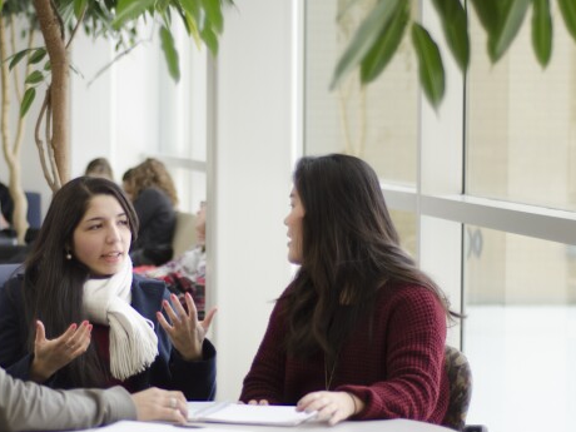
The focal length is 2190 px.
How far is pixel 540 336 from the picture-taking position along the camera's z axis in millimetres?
6150

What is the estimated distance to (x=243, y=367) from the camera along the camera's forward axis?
8628 mm

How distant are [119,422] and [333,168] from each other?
3.67 feet

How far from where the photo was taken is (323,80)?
9.08 meters

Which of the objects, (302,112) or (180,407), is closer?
(180,407)

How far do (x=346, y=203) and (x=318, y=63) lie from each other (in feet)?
14.0

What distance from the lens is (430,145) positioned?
22.9ft

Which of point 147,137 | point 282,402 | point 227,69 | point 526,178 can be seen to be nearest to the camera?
point 282,402

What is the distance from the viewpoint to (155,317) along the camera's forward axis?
18.2 ft

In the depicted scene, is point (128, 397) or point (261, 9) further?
point (261, 9)

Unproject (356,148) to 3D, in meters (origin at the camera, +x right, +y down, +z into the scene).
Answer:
(0.27, -0.27, 8.62)

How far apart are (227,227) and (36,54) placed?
1997mm

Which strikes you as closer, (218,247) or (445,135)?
(445,135)

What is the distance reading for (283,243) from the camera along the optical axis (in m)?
8.68

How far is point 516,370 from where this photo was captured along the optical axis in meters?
6.47

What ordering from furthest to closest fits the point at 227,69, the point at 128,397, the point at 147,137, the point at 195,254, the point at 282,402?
1. the point at 147,137
2. the point at 195,254
3. the point at 227,69
4. the point at 282,402
5. the point at 128,397

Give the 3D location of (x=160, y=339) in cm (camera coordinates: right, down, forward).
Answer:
(-32, 31, 543)

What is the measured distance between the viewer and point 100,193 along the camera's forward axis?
5.33m

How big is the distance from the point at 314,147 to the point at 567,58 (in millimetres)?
3438

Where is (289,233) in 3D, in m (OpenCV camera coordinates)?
(0.00, 0.04, 5.06)

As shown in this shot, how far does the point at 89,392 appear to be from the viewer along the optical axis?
390cm

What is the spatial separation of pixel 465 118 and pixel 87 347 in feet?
8.34

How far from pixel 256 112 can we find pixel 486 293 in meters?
2.04
